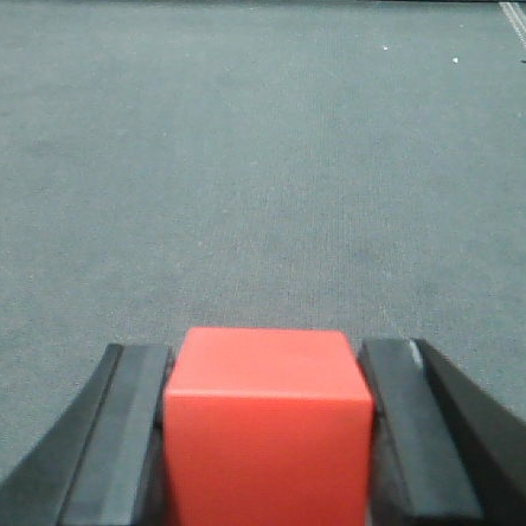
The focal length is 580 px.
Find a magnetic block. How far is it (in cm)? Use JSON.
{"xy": [268, 406], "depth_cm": 9.0}
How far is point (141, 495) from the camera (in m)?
0.074
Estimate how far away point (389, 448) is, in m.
0.083
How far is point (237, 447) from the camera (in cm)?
9.2
